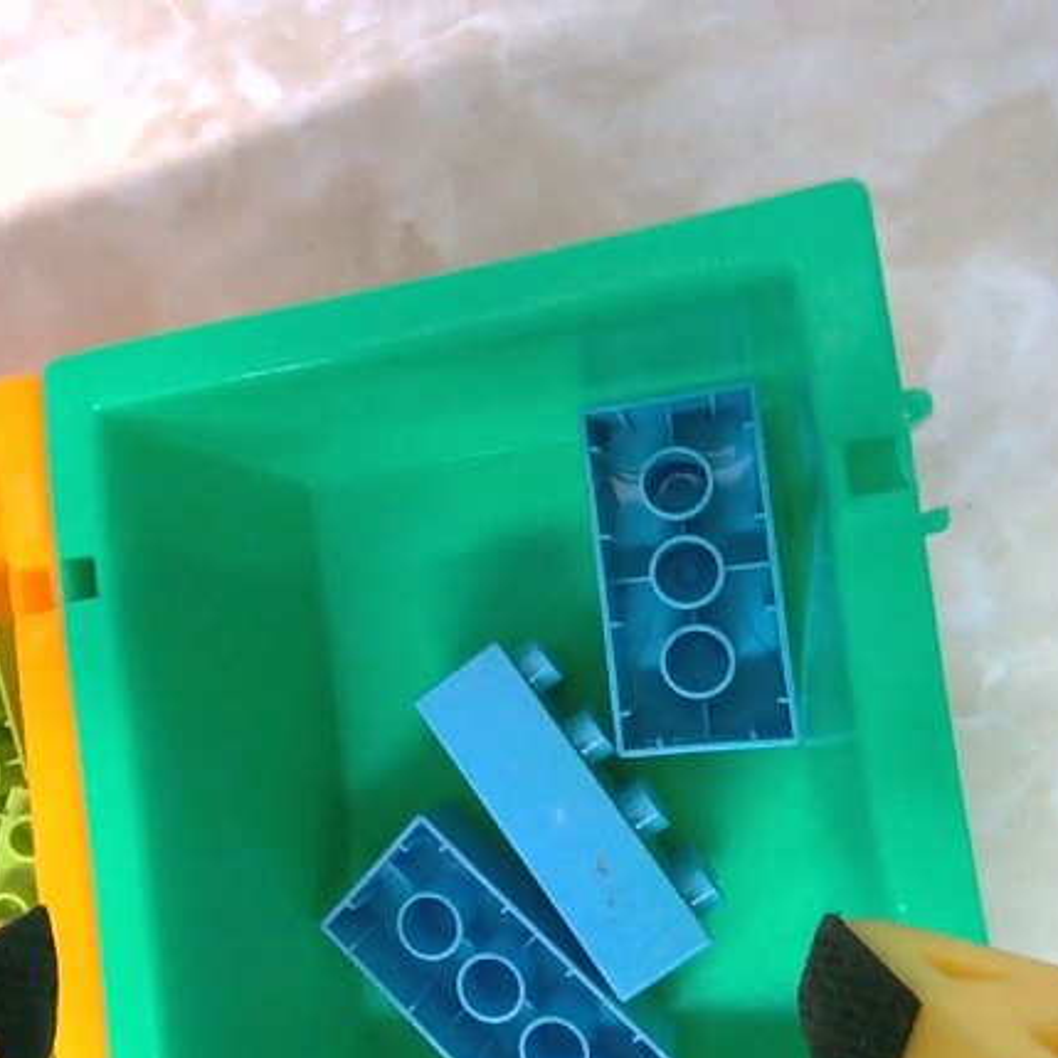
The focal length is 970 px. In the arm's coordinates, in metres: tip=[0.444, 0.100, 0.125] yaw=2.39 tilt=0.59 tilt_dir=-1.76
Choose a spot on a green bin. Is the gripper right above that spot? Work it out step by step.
Green bin: pixel (445, 297)
Where the gripper would land: (577, 823)
Gap right in the image ≈ -0.009 m
Gap up in the image ≈ 0.078 m
Image right, in the arm's axes = (cos(yaw), sin(yaw)) = (cos(2.39), sin(2.39)) = (-0.731, 0.683)
Image up, in the arm's axes = (-sin(yaw), cos(yaw)) = (-0.683, -0.731)
Move = gap right * image right + gap up * image up = -0.009 * (-0.731, 0.683) + 0.078 * (-0.683, -0.731) = (-0.047, -0.063) m
New position = tip + move = (0.444, 0.100) + (-0.047, -0.063) = (0.397, 0.037) m
Length of the move = sqrt((-0.047)^2 + (-0.063)^2) = 0.079 m
Lined up (within 0.02 m)? 0.079 >= 0.02, so no
